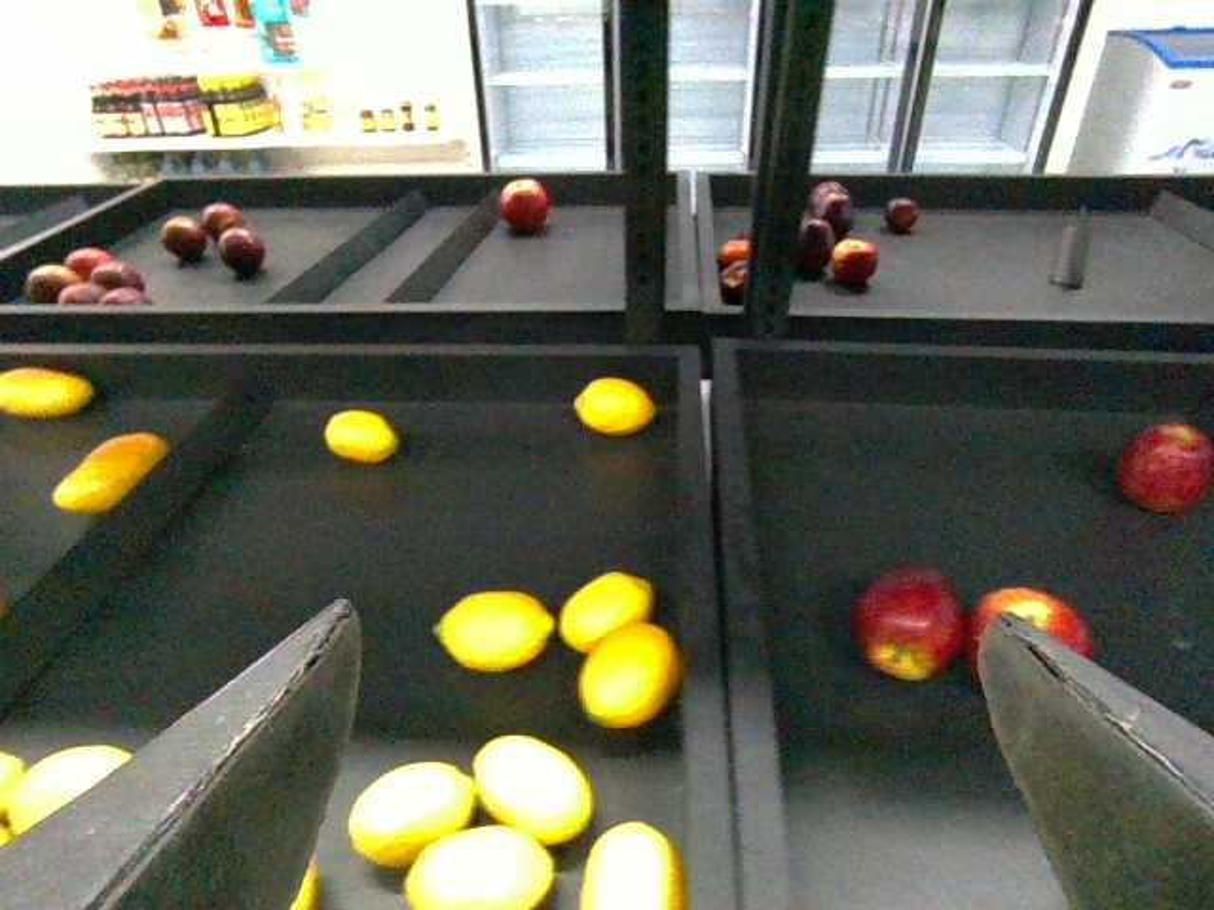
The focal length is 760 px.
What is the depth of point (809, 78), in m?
0.76
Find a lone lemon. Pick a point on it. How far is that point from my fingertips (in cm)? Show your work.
Where the fingertips would meet: pixel (666, 633), depth: about 10.0 cm
Lone lemon: pixel (359, 433), depth: about 84.4 cm
Forward = object depth - fingertip depth = 84.4 - 10.0 = 74.4 cm
Right of the fingertips: about -28.5 cm
Down from the fingertips: about -5.7 cm
Total distance = sqrt(forward^2 + right^2 + down^2) = sqrt(74.4^2 + (-28.5)^2 + (-5.7)^2) = 79.9 cm
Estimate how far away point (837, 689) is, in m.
0.57
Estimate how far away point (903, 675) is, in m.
0.56
